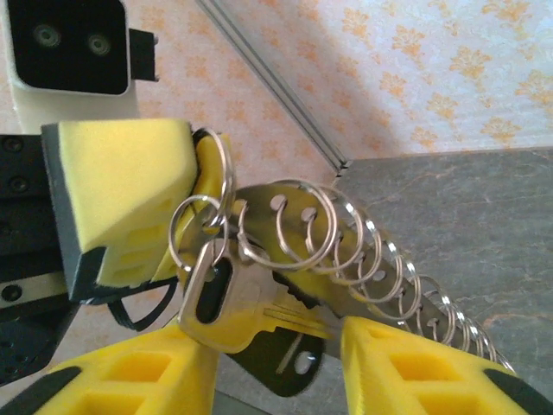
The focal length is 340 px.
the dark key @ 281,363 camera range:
9.4 centimetres
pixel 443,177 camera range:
58.7 centimetres
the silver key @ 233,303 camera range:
8.2 centimetres
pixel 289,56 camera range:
72.1 centimetres
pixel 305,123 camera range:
85.1 centimetres
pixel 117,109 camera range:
15.3 centimetres
